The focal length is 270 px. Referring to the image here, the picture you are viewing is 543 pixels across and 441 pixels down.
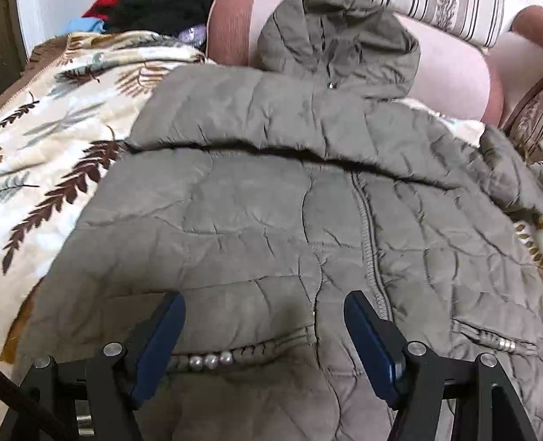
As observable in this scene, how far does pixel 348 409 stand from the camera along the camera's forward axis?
127 mm

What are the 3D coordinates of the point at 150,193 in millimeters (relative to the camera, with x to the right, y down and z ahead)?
(-104, -24, 214)

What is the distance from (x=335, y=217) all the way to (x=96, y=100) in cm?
44.0

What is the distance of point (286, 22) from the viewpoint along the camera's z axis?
0.368 m

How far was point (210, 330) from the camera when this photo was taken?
6.04 inches

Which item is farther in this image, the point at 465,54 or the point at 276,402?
the point at 465,54

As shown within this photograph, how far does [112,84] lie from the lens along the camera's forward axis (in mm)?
390

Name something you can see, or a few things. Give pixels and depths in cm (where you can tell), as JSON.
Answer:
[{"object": "leaf-print blanket", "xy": [6, 176]}, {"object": "olive jacket", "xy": [267, 216], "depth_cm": 21.7}, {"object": "pink bolster", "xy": [454, 77], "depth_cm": 47.5}]

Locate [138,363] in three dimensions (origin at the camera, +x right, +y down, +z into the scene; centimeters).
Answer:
(-3.9, 4.2, 6.4)

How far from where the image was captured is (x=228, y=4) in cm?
45.1

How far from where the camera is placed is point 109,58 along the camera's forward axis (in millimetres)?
424

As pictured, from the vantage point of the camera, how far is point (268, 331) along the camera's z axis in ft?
0.514

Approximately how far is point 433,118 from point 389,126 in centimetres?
13.8

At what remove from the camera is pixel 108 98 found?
369 mm

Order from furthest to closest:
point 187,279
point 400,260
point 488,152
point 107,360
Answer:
point 488,152, point 400,260, point 187,279, point 107,360

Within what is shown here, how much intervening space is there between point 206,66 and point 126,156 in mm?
180

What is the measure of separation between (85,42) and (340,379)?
83.7 cm

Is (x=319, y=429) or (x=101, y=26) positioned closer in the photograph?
(x=319, y=429)
